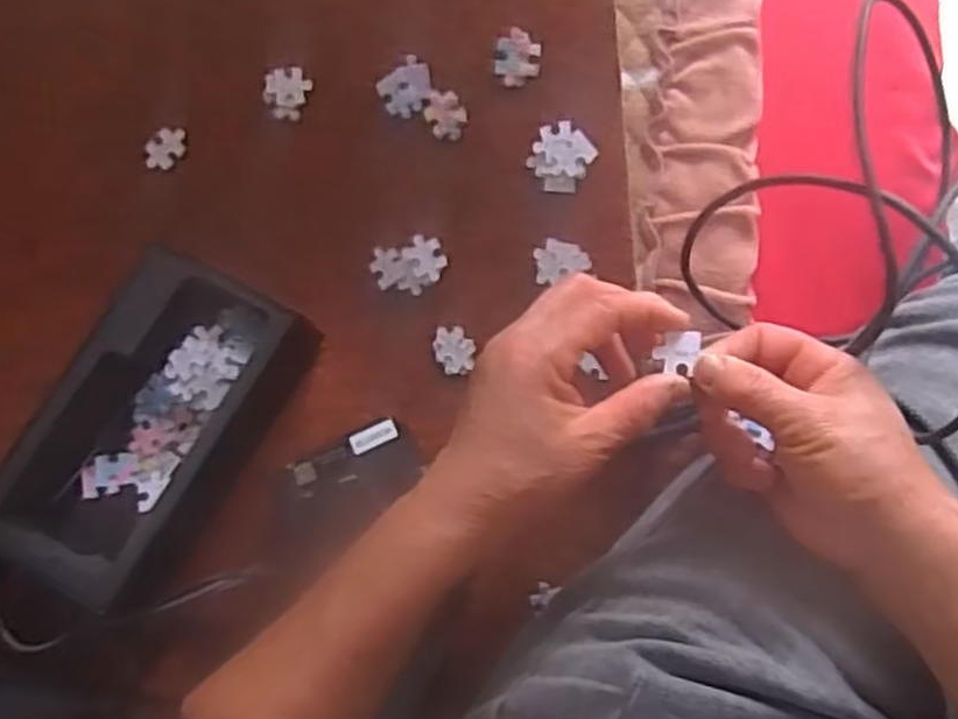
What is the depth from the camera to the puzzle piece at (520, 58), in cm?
49.9
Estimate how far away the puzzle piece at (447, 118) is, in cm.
51.3
